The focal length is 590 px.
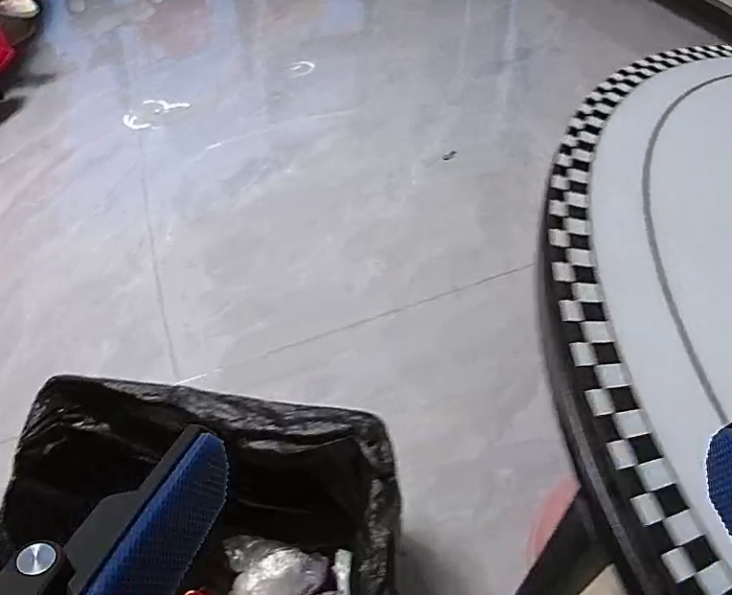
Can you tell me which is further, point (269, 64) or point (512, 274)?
point (269, 64)

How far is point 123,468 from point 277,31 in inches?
55.09

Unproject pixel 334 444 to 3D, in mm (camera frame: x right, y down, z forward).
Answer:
(-25, 110, 438)

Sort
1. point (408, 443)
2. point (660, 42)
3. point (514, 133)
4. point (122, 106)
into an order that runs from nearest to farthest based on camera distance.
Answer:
point (408, 443) < point (514, 133) < point (122, 106) < point (660, 42)

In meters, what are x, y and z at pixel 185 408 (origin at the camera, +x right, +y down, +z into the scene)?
(-0.149, 0.089, 0.460)

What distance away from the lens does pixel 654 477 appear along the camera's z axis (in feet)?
0.635

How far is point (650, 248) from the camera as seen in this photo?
0.918 ft

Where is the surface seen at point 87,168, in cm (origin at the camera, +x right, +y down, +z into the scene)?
(-59.1, -26.0, 112.2)

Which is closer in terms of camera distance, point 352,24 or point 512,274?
point 512,274

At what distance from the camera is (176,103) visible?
1.284m

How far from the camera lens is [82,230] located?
0.981 metres

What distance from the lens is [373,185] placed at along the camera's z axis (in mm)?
1033

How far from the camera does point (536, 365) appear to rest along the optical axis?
0.751m

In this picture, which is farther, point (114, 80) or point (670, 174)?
point (114, 80)

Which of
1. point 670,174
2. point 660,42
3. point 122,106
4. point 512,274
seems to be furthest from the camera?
point 660,42

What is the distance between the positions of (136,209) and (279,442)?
28.17 inches

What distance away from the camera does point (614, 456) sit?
20.2 cm

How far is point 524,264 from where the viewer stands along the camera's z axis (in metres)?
0.881

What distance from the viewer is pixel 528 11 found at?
1687mm

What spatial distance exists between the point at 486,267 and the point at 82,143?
930 mm

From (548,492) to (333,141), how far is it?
78.6cm

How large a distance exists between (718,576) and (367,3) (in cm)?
187.0

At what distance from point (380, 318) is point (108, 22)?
1.646 meters
